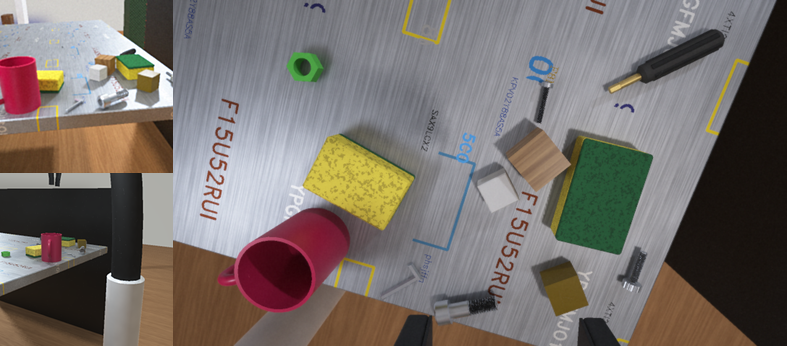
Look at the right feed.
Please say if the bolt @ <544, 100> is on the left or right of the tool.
Right.

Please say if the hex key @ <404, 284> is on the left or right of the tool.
Left.

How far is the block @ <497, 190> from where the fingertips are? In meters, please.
Around 0.224 meters.

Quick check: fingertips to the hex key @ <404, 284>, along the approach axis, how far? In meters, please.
Around 0.245 meters.

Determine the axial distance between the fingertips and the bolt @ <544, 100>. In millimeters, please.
Around 248 millimeters.

